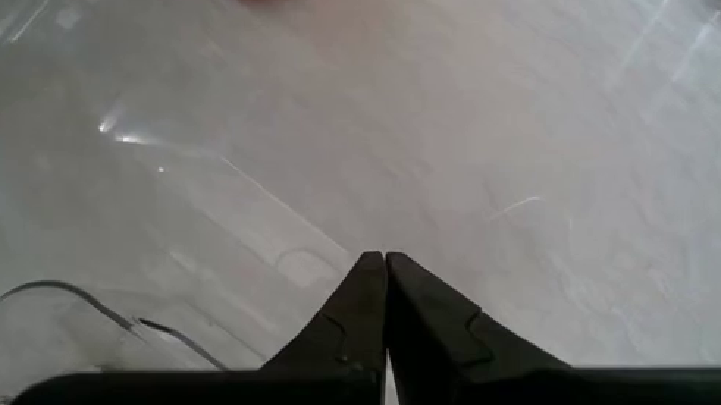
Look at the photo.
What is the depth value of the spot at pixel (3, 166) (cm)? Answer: Around 30.6 cm.
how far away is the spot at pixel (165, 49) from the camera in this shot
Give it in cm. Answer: Around 31.2 cm.
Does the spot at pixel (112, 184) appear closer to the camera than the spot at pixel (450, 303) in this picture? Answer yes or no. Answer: No.
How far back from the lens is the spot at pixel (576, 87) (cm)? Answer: Around 29.9 cm.
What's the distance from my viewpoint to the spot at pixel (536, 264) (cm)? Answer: Around 29.4 cm.
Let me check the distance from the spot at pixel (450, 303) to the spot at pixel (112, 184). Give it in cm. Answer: Around 28.5 cm.
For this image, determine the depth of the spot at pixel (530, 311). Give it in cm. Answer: Around 29.1 cm.
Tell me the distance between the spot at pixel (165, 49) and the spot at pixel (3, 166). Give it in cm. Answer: Around 13.4 cm.
